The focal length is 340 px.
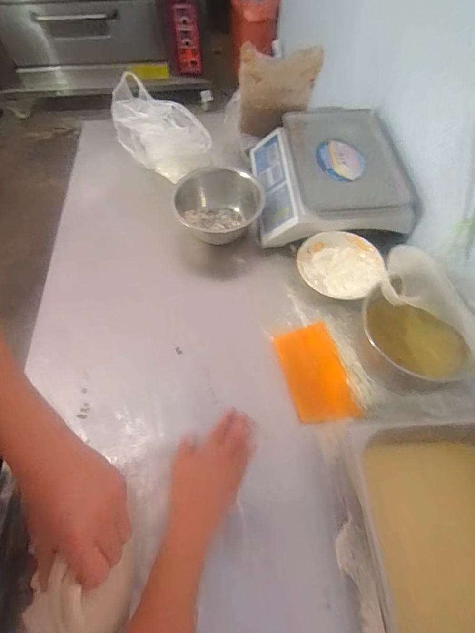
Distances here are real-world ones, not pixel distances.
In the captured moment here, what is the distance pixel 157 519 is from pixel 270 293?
467mm

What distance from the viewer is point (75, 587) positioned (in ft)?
0.989

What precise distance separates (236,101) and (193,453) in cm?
85.3

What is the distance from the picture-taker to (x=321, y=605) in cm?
50.4

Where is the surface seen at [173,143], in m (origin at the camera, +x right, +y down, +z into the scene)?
(-0.147, -0.401, 0.792)

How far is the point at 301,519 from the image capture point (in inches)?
22.32

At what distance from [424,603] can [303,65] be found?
3.387ft

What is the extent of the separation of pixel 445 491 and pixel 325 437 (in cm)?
24.7

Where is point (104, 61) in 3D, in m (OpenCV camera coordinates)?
(-0.870, -1.669, 2.230)

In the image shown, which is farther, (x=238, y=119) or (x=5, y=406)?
(x=238, y=119)

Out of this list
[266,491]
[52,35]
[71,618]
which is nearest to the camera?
[71,618]

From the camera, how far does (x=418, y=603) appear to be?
1.691ft

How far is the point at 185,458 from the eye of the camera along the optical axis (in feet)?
1.788

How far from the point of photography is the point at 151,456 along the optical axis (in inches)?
22.70

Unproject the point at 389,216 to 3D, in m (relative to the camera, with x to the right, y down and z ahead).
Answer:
(0.310, -0.205, 0.698)

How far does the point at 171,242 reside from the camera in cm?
90.8

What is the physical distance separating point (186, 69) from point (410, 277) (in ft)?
8.053

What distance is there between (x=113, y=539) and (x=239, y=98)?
94.9 centimetres

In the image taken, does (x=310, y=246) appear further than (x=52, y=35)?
No

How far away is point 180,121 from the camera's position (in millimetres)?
824

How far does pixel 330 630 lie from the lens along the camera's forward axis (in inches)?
19.08

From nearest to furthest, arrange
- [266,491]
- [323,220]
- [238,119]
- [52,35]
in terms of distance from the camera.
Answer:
1. [266,491]
2. [323,220]
3. [238,119]
4. [52,35]

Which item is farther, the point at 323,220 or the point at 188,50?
the point at 188,50
